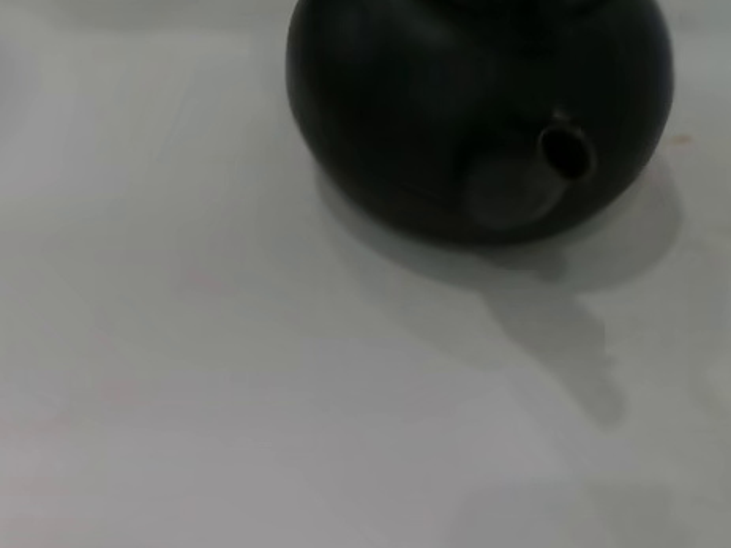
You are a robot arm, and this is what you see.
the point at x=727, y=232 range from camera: 354 millimeters.
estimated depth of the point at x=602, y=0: 293 millimeters.
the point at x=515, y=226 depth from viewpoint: 294 millimeters.
